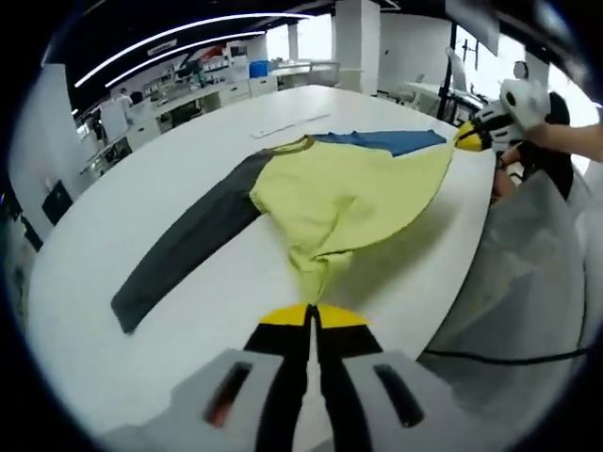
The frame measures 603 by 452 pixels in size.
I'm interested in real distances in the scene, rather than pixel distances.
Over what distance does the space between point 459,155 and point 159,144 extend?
3.742ft

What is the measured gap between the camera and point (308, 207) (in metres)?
0.306

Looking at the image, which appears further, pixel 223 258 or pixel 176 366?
pixel 223 258

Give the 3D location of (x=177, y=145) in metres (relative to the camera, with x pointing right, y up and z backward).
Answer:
(-0.496, 0.284, -0.584)

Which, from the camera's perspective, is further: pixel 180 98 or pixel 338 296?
pixel 180 98

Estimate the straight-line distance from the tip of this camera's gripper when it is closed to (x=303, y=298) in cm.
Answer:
9.8

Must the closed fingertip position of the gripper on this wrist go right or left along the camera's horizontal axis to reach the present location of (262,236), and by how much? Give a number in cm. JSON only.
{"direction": "left", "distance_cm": 6.6}

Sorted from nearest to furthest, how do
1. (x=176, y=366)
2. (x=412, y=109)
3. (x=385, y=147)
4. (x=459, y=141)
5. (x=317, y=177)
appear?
(x=176, y=366), (x=459, y=141), (x=317, y=177), (x=385, y=147), (x=412, y=109)

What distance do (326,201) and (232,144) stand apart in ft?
1.215

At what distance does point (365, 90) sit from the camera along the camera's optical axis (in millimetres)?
3642

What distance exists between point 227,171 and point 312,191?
211 millimetres

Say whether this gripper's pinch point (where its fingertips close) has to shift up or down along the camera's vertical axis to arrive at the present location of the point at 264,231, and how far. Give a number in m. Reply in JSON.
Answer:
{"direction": "up", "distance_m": 0.036}

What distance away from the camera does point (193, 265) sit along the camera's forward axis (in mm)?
248

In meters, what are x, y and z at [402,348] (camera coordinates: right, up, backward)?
(0.100, -0.138, -0.164)

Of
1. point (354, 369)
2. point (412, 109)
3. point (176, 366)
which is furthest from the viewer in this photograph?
point (412, 109)

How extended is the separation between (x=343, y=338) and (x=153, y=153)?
2.935ft

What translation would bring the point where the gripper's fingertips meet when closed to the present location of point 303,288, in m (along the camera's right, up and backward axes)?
(-0.005, -0.028, -0.098)

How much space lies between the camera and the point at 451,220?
28.0cm

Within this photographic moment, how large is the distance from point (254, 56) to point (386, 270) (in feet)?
25.806

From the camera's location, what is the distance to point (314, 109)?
0.689 metres

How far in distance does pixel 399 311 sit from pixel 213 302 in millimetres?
223

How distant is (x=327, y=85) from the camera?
2.339 m

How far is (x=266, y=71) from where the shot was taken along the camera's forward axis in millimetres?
2089

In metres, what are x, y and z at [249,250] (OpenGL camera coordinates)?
(-0.084, -0.041, -0.264)

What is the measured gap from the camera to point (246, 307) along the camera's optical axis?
20.9cm

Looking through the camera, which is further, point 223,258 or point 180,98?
point 180,98

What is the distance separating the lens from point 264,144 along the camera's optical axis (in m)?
0.487
